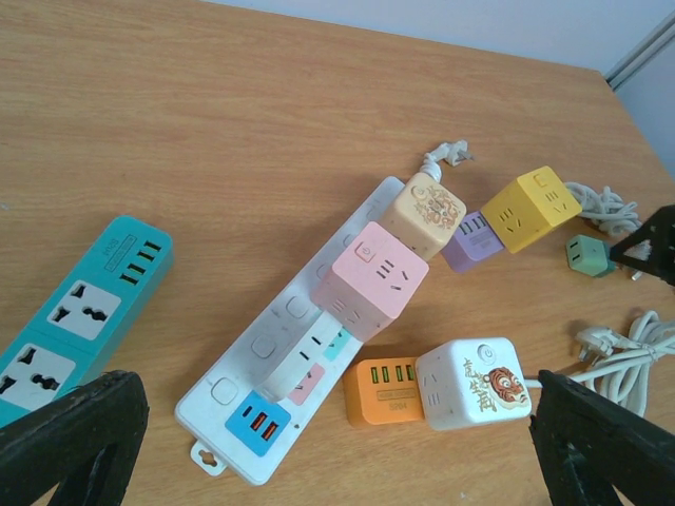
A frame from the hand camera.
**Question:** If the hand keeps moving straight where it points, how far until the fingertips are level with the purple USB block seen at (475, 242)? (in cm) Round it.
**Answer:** The purple USB block seen at (475, 242): 31 centimetres.

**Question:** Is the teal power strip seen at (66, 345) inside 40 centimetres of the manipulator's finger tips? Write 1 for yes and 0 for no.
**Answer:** 1

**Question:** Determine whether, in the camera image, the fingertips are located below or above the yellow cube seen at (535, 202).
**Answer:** The fingertips appear below the yellow cube seen at (535, 202) in the camera image.

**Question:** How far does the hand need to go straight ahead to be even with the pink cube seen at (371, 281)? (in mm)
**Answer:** 182 millimetres from the fingertips.

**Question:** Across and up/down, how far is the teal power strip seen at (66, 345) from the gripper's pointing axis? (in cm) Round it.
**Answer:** The in-plane displacement from the gripper axis to the teal power strip seen at (66, 345) amounts to 18 centimetres to the left and 10 centimetres down.

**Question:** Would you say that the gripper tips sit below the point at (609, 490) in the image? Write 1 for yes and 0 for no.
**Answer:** 0.

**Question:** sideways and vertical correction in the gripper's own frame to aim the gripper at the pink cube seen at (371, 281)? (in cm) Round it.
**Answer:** The sideways and vertical offset from the gripper's axis to the pink cube seen at (371, 281) is 2 centimetres to the right and 8 centimetres down.

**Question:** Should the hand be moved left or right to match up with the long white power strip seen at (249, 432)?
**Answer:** Hmm, left.

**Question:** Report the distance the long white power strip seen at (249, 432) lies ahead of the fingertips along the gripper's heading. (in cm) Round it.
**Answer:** Around 12 centimetres to go.

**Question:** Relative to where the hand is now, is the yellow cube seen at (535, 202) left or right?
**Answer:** I'm going with right.

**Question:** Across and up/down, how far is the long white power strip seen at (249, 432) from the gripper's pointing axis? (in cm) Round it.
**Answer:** It's 6 centimetres to the left and 16 centimetres down in the gripper's frame.

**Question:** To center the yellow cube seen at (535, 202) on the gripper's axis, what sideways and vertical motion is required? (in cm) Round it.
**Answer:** In the tool frame, pointing the fingers straight at the yellow cube seen at (535, 202) calls for a shift of 18 centimetres to the right and 6 centimetres down.

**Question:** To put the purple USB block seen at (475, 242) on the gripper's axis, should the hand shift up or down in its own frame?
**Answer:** In the end effector's frame, pointing straight at the purple USB block seen at (475, 242) requires the gripper to move down.

